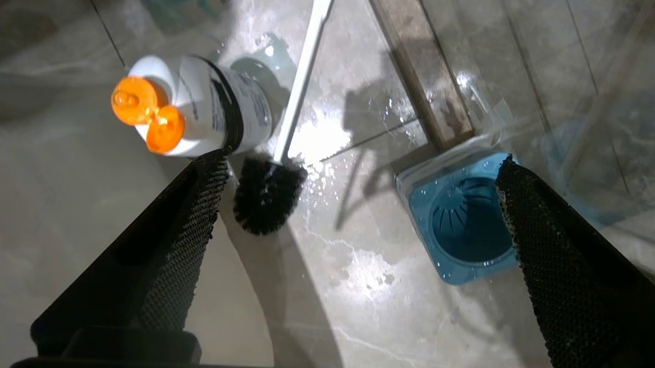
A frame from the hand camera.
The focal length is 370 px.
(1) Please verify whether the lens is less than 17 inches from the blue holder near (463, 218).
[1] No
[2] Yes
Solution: [2]
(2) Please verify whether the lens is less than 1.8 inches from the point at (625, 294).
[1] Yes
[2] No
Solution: [2]
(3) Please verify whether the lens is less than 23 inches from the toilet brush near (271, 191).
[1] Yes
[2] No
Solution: [1]
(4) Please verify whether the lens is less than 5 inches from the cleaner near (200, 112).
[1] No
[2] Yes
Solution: [1]
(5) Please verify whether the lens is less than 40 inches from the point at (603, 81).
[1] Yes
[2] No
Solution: [1]
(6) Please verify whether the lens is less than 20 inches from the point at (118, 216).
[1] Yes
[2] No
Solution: [1]
